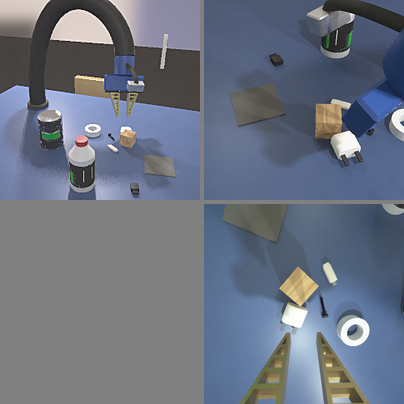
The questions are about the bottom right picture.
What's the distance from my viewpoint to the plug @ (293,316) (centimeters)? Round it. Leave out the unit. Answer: 17
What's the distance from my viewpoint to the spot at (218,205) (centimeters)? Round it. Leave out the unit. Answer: 16
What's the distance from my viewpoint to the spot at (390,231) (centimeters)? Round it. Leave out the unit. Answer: 19
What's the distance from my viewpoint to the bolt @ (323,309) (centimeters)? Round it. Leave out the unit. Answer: 19
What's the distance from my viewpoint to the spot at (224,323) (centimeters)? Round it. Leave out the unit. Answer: 19
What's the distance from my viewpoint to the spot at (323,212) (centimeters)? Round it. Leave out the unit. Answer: 17
